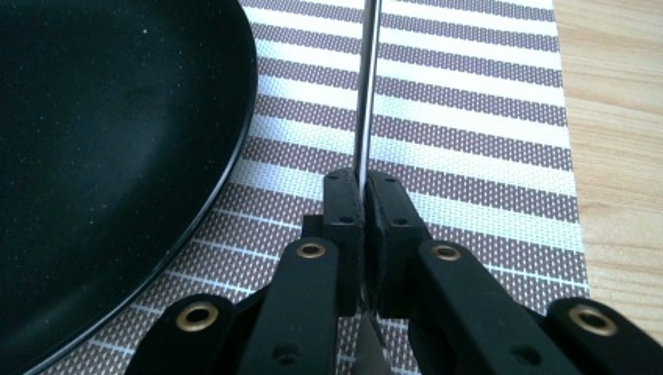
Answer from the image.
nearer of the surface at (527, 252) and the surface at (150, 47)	surface at (527, 252)
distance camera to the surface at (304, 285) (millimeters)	62
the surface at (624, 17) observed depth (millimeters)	178
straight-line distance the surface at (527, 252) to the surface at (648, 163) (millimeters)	71
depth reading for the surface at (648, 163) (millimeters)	138
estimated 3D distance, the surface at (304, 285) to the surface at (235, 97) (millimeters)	83
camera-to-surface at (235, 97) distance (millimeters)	121
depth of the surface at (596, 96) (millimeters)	153
